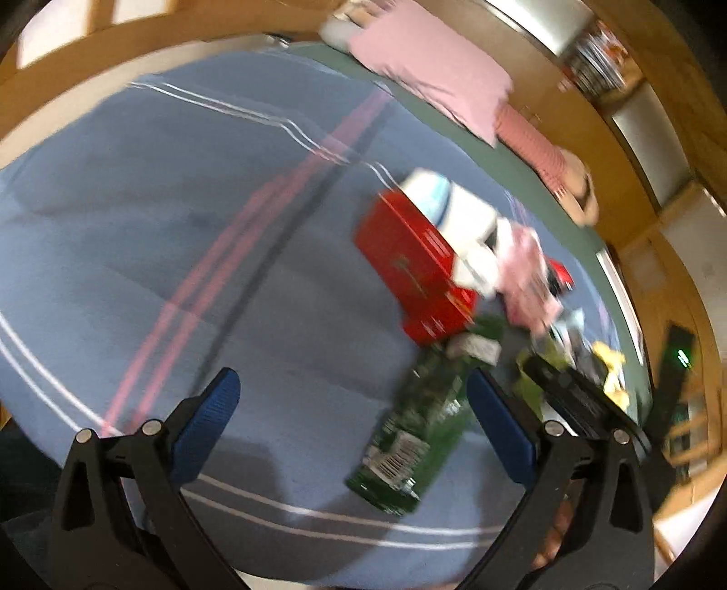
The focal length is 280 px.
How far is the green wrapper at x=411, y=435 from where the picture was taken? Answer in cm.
13.9 cm
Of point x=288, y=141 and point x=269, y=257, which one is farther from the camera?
Point x=288, y=141
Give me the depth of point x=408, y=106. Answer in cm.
50.1 cm
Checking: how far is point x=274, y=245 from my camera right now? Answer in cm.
18.9 cm
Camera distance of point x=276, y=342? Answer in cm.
15.8 cm
